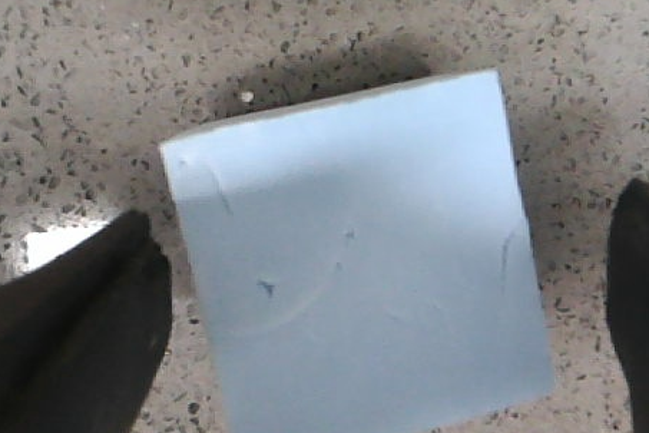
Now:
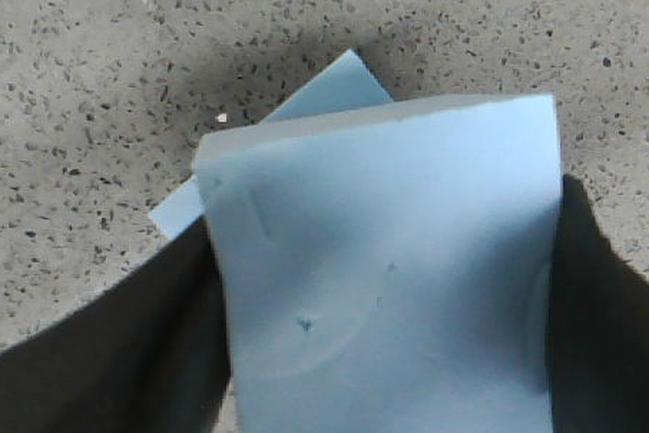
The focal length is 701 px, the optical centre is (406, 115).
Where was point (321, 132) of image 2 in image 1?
moved
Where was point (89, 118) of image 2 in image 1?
out of view
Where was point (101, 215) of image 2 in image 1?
out of view
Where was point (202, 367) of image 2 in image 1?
on the gripper
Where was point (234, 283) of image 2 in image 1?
moved
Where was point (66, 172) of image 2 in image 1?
out of view
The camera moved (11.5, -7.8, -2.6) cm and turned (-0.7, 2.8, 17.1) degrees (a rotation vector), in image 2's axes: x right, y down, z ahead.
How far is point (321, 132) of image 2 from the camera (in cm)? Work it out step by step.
Same point in image 1: it moved, so can't triangulate
Estimated depth ~ 10.8 cm
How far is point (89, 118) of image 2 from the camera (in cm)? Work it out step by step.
Same point in image 1: out of view, so can't triangulate
Estimated depth ~ 21.3 cm
